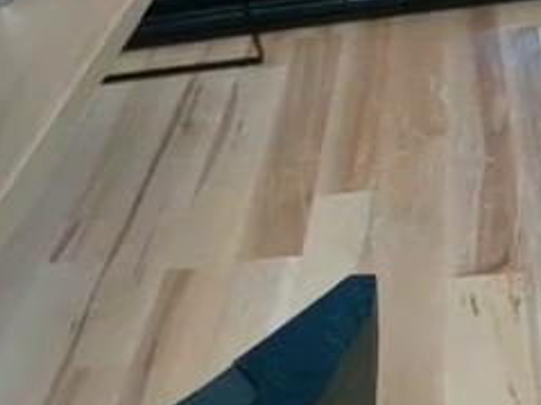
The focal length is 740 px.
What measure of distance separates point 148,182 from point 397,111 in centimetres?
18.9

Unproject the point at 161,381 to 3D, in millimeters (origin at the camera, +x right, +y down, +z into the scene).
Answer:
(-57, 97, 416)

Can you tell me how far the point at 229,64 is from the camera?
65.0cm

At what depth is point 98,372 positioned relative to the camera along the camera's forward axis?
17.10 inches

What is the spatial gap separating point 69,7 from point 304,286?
209 mm

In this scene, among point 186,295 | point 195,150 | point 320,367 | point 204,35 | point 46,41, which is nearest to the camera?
point 320,367

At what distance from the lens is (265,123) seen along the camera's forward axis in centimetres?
57.2

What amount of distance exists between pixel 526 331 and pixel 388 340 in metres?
0.073

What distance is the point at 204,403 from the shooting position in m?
0.070

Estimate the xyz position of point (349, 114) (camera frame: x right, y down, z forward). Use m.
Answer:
(0.061, -0.066, 0.550)

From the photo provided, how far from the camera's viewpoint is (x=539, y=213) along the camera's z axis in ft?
1.379

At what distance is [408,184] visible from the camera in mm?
474

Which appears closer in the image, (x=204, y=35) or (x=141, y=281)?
(x=141, y=281)

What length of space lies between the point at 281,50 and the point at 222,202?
0.630ft

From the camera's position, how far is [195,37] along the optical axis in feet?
2.287

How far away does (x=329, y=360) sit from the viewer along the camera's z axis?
7.6 cm

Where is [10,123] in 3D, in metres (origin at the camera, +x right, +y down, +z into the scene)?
(-0.116, -0.036, 0.358)

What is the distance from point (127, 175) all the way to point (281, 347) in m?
0.501

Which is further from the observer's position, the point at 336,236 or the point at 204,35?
the point at 204,35

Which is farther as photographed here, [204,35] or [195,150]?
[204,35]

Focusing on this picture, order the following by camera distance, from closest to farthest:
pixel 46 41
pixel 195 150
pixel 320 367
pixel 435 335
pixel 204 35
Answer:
pixel 320 367
pixel 435 335
pixel 46 41
pixel 195 150
pixel 204 35

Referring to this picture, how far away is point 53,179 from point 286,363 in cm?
54.2

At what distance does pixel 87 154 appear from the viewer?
1.994ft
